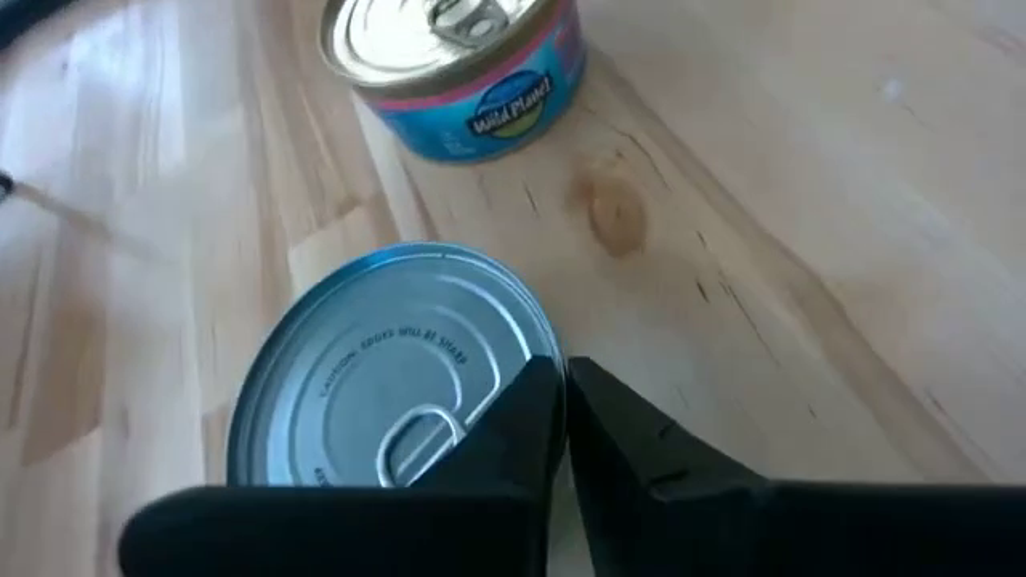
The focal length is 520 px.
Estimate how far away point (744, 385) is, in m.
0.121
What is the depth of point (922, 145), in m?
0.130
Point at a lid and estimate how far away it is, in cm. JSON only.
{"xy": [393, 40], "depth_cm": 15.2}
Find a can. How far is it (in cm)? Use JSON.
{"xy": [465, 66], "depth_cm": 14.1}
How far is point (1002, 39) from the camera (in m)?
0.135
